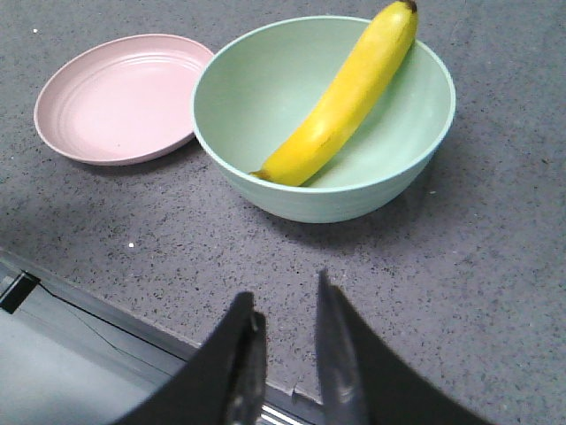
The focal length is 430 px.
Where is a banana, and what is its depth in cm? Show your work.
Pixel: (376, 57)
Edge pixels: (330, 86), (366, 114)
Size in pixels = √((366 - 330)² + (114 - 86)²) = 46 px
True size ≈ 3.9 cm
Depth = focal length · true size / size in pixels = 430 · 3.9 / 46 = 36.5 cm
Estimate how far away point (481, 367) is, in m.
0.295
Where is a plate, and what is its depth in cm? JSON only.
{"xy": [115, 108], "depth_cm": 47.8}
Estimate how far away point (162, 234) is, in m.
0.379
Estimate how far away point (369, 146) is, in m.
0.404
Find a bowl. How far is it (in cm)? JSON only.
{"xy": [260, 86], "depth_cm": 40.5}
